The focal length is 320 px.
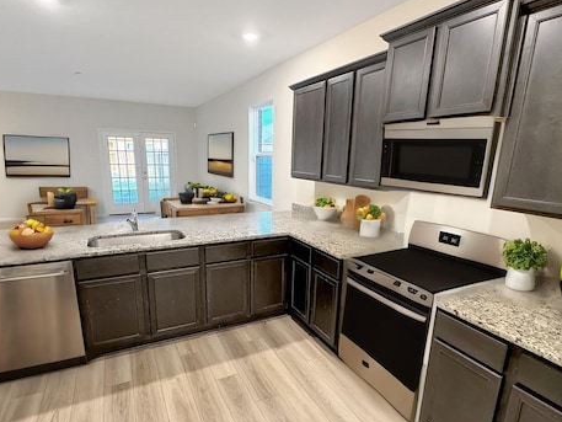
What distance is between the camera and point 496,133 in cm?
175

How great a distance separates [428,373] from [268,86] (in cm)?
388

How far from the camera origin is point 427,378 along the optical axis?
1.64m

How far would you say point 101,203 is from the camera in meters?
7.28

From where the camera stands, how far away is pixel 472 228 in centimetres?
206

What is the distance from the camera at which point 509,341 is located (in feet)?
4.11

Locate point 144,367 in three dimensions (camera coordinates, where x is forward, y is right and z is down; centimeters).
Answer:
(226, -100, 115)

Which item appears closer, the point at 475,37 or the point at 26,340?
the point at 475,37

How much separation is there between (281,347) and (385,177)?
5.08 ft

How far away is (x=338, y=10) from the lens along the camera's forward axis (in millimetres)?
2670

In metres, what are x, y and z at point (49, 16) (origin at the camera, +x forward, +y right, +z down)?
(2.83, -1.98, -1.65)

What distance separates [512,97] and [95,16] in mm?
3173

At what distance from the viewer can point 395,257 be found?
2.13m

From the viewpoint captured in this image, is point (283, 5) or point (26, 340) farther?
point (283, 5)

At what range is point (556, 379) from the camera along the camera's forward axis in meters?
1.13

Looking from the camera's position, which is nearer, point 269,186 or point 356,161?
point 356,161

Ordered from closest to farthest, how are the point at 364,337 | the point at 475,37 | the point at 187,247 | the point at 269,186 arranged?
the point at 475,37, the point at 364,337, the point at 187,247, the point at 269,186

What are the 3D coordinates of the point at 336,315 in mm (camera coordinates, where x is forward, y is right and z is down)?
(2307, 403, 774)

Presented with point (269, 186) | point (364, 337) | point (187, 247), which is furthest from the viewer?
point (269, 186)

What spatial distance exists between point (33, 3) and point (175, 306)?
8.63 feet

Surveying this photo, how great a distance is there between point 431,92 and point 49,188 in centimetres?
750

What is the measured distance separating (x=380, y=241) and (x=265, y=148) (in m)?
2.92

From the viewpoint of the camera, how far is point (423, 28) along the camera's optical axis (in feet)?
6.30
